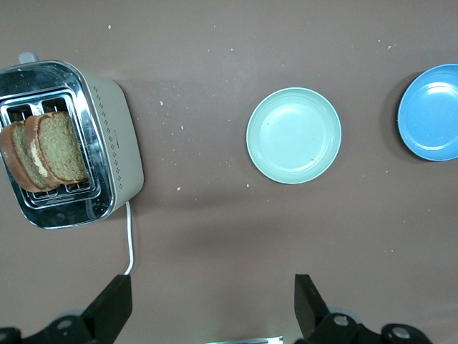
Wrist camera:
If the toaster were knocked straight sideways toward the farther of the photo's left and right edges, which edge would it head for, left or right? right
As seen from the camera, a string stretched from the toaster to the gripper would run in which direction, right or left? right
